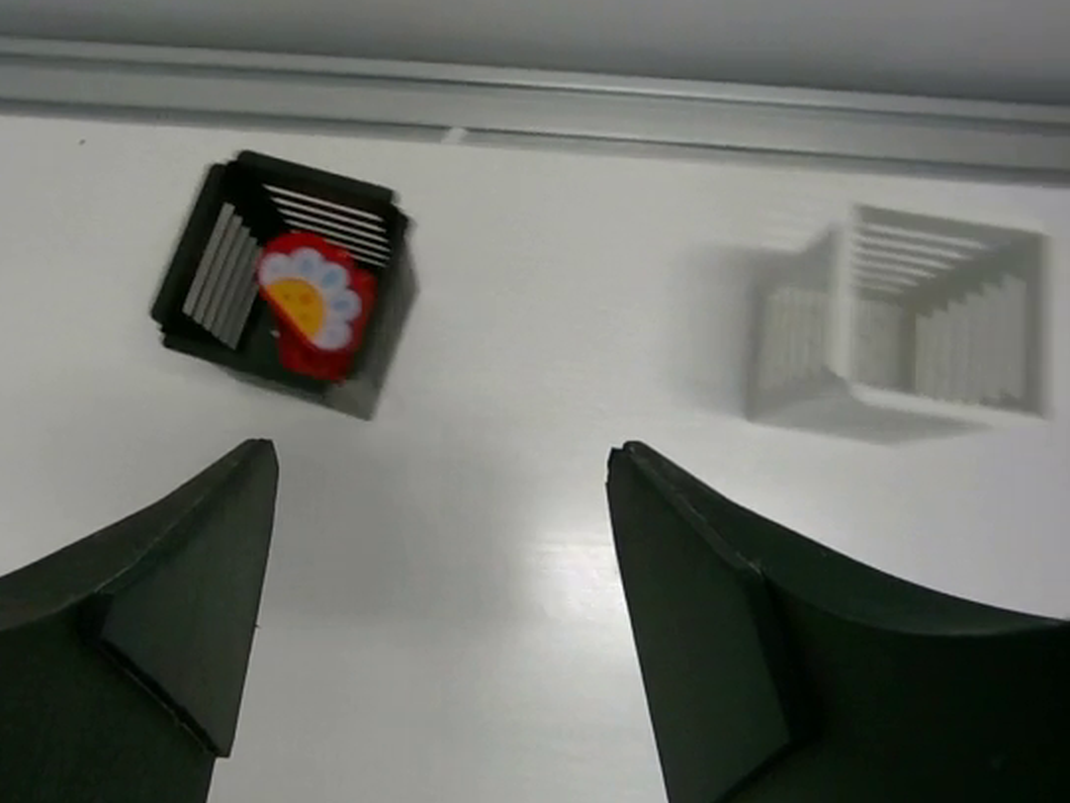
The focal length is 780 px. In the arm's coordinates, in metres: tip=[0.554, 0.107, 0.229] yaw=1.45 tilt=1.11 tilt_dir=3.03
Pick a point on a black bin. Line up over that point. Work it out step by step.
Black bin: pixel (254, 198)
Spot straight below the gripper: (460, 510)
Gap right in the image: about -0.086 m
Gap up in the image: about 0.129 m
Image right, in the arm's axes = (cos(yaw), sin(yaw)) = (cos(1.45), sin(1.45)) = (0.121, 0.993)
Image up, in the arm's axes = (-sin(yaw), cos(yaw)) = (-0.993, 0.121)
Move = gap right * image right + gap up * image up = -0.086 * (0.121, 0.993) + 0.129 * (-0.993, 0.121) = (-0.139, -0.070) m
Goal = tip + move = (0.554, 0.107) + (-0.139, -0.070) = (0.415, 0.037) m
Length of the move = sqrt((-0.139)^2 + (-0.070)^2) = 0.156 m
Already lined up (within 0.02 m)? 0.156 >= 0.02, so no
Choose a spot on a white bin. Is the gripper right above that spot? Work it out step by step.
White bin: pixel (900, 331)
Spot straight below the gripper: (460, 510)
Gap right in the image: about 0.228 m
Gap up in the image: about 0.086 m
Image right, in the arm's axes = (cos(yaw), sin(yaw)) = (cos(1.45), sin(1.45)) = (0.121, 0.993)
Image up, in the arm's axes = (-sin(yaw), cos(yaw)) = (-0.993, 0.121)
Move = gap right * image right + gap up * image up = 0.228 * (0.121, 0.993) + 0.086 * (-0.993, 0.121) = (-0.058, 0.237) m
Goal = tip + move = (0.554, 0.107) + (-0.058, 0.237) = (0.496, 0.344) m
Length of the move = sqrt((-0.058)^2 + 0.237^2) = 0.244 m
Lined up (within 0.02 m)? 0.244 >= 0.02, so no
